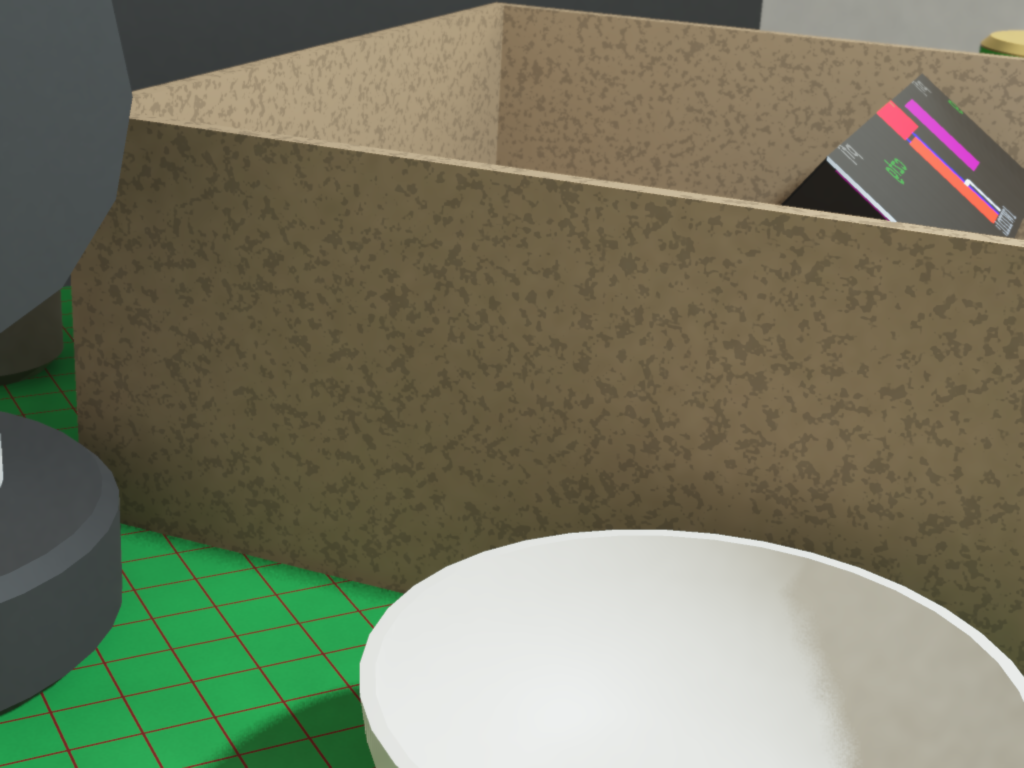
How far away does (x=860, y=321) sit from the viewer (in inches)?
14.16

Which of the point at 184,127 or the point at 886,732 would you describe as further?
the point at 184,127

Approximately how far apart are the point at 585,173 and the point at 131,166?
300mm

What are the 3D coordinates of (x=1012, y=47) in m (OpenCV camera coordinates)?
(0.229, -0.154, 0.726)

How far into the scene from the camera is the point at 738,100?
654mm

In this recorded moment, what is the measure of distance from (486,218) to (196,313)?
0.09m

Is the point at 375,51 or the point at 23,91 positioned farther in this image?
the point at 375,51

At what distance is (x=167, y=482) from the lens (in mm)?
452

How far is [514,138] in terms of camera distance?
2.288 ft

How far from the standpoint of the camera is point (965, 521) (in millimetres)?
365

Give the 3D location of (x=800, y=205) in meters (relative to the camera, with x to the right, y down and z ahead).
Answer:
(0.082, -0.051, 0.452)

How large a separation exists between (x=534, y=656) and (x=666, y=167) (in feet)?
1.17

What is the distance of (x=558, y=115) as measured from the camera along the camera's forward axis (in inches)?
27.02

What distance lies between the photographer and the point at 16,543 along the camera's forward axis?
37.2cm

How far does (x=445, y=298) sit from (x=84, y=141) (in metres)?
0.10

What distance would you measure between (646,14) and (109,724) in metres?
0.75

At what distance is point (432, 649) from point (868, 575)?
0.10 m

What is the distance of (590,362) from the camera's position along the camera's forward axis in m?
0.39

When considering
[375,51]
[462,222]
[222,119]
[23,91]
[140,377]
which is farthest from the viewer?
[375,51]

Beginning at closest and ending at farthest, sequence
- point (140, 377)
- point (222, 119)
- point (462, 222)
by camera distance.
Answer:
point (462, 222) → point (140, 377) → point (222, 119)

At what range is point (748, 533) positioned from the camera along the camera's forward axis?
1.269 feet

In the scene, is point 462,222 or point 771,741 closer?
point 771,741

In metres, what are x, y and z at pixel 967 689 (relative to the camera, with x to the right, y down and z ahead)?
(0.095, 0.064, 0.330)
